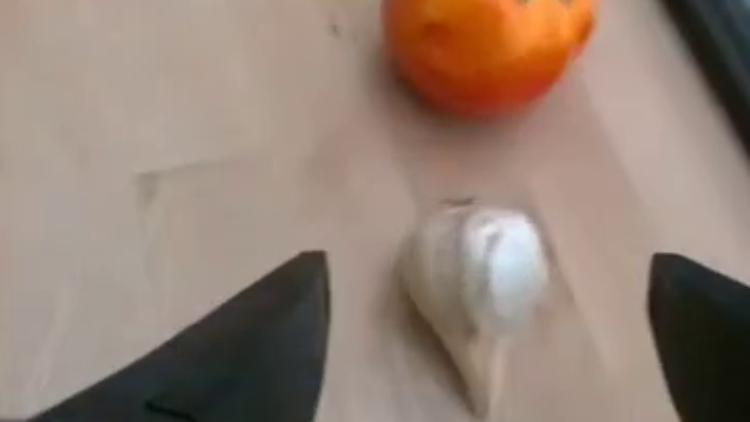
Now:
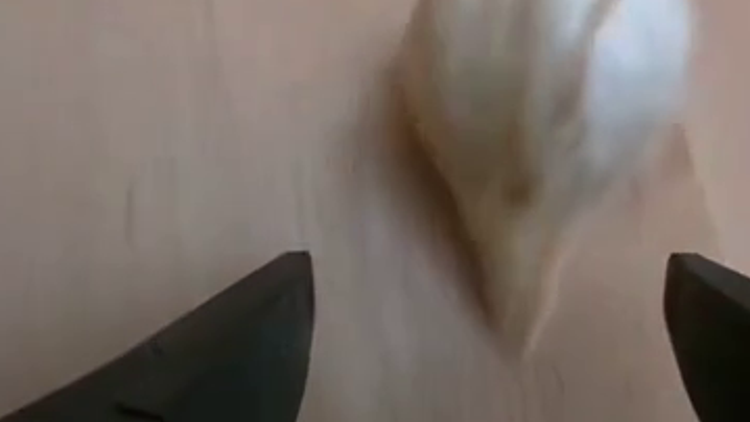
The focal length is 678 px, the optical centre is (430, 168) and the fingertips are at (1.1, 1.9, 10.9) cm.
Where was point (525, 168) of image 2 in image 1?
[470, 320]
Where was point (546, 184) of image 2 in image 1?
[482, 327]
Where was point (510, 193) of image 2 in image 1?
[467, 332]
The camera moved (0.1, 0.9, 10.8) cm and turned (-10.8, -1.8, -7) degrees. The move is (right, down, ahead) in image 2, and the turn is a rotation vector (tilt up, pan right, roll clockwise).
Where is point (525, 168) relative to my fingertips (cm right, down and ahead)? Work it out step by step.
Match in image 1: (470, 320)
Lens distortion: small
With the camera's turn undone = (470, 320) rotated by (10.8, 1.8, 7) degrees = (479, 195)
Shift in x = 479 - 525 = -46 px
Pixels from centre = 479 - 430 = 49 px
Depth = (focal length · move right - pixels from centre · move ahead) / shift = (678 · 0.1 - 49 · 10.8) / (-46) = (67.8 - 529.2) / (-46) = -461.4 / (-46) = 10.0 cm
Right of the camera = (x - centre x) · depth / focal length = (525 - 430) · 10.0 / 678 = 1.4 cm
Down from the camera = (y - centre y) · depth / focal length = (168 - 168) · 10.0 / 678 = 0.0 cm
Offset = (right, down, depth) - fingertips = (1.4, 0.0, 10.0) - (1.1, 1.9, 10.9) = (0.3, -1.9, -0.9) cm
Between the fingers? no
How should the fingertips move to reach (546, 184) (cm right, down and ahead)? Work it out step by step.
Match in image 1: (482, 327)
Lens distortion: small
With the camera's turn undone = (482, 327) rotated by (10.8, 1.8, 7) degrees = (490, 203)
Shift in x = 490 - 546 = -56 px
Pixels from centre = 490 - 430 = 60 px
Depth = (focal length · move right - pixels from centre · move ahead) / shift = (678 · 0.1 - 60 · 10.8) / (-56) = (67.8 - 648) / (-56) = -580.2 / (-56) = 10.4 cm
Right of the camera = (x - centre x) · depth / focal length = (546 - 430) · 10.4 / 678 = 1.8 cm
Down from the camera = (y - centre y) · depth / focal length = (184 - 168) · 10.4 / 678 = 0.2 cm
Offset = (right, down, depth) - fingertips = (1.8, 0.2, 10.4) - (1.1, 1.9, 10.9) = (0.7, -1.7, -0.5) cm
Between the fingers? maybe
